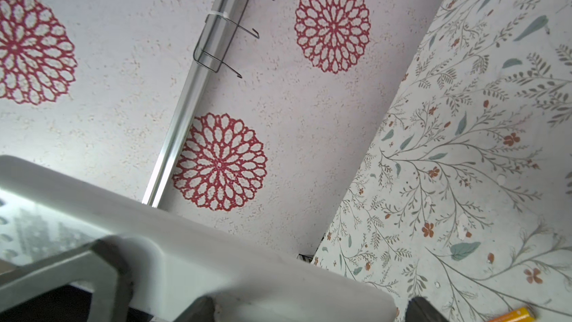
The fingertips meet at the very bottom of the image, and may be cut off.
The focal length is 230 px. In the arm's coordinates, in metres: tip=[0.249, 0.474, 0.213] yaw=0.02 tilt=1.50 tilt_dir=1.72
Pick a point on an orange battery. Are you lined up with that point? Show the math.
Orange battery: at (519, 317)
Where the gripper would land if lowered straight down: (309, 309)
Error right in the picture ≈ 0.003 m
Error up in the picture ≈ 0.037 m (measured in the arm's xy plane; from this camera angle, the point appears below the landing spot)
Picture right, in the arm's axes = (cos(yaw), sin(yaw)) = (cos(0.02), sin(0.02)) = (1.000, 0.020)
Picture up, in the arm's axes = (-sin(yaw), cos(yaw)) = (-0.020, 1.000)
Move = error right * picture right + error up * picture up = 0.003 * (1.000, 0.020) + 0.037 * (-0.020, 1.000) = (0.002, 0.037) m
New position = tip + move = (0.249, 0.474) + (0.002, 0.037) = (0.251, 0.511) m
Distance to move = sqrt(0.002^2 + 0.037^2) = 0.037 m
Lined up (within 0.02 m)? 0.037 >= 0.02, so no
